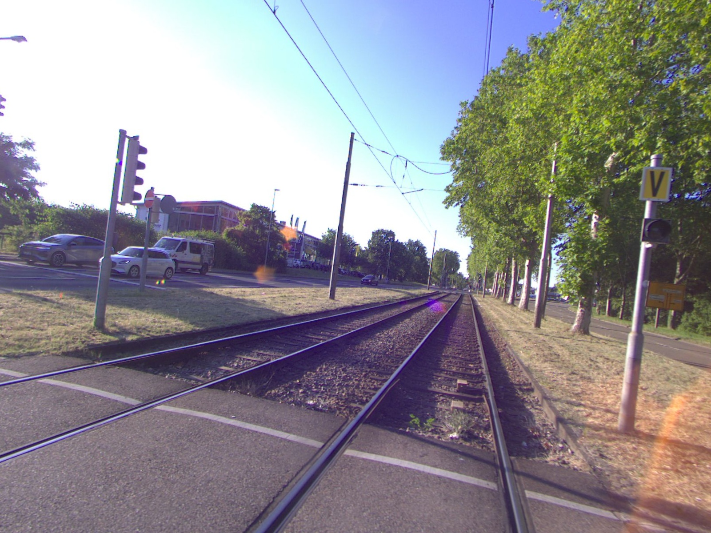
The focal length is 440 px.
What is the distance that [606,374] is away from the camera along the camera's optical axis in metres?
9.80

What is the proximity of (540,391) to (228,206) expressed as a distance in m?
72.0

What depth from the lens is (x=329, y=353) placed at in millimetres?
9212

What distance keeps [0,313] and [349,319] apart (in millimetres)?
10951

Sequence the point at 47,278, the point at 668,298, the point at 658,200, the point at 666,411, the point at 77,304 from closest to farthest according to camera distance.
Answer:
the point at 658,200 < the point at 666,411 < the point at 77,304 < the point at 47,278 < the point at 668,298

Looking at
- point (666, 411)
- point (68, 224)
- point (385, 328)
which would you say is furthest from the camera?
point (68, 224)

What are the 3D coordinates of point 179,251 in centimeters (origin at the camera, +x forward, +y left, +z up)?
(2974, 1211, 98)

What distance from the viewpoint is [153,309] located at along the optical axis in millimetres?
10473

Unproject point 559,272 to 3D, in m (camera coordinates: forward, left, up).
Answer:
(18.29, -8.38, -0.22)

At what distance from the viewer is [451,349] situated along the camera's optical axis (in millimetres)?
12133

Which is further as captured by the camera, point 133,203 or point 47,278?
point 47,278

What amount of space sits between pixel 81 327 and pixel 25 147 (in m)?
23.1

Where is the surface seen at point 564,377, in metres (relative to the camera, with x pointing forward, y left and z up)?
(8.69, -4.10, -2.11)

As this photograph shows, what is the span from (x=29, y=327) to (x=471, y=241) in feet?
235

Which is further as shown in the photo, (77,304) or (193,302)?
(193,302)

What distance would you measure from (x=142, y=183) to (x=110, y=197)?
66cm

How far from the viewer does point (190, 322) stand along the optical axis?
9.70 metres

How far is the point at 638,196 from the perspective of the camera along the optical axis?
5.49 m

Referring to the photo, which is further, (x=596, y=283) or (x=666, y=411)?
(x=596, y=283)

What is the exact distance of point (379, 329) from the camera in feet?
48.0

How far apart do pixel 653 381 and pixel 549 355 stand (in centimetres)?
233

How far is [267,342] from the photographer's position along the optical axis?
32.0 feet

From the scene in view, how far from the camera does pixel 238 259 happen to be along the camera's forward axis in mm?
49755
